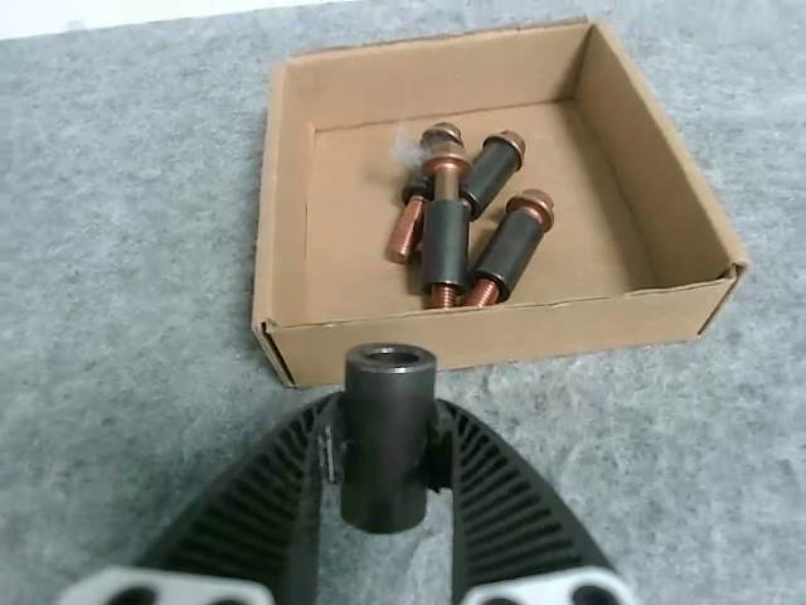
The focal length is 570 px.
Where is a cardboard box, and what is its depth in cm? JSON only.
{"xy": [639, 261], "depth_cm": 23.4}
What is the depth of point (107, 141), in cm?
30.8
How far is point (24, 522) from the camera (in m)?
0.183
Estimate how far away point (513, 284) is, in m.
0.218
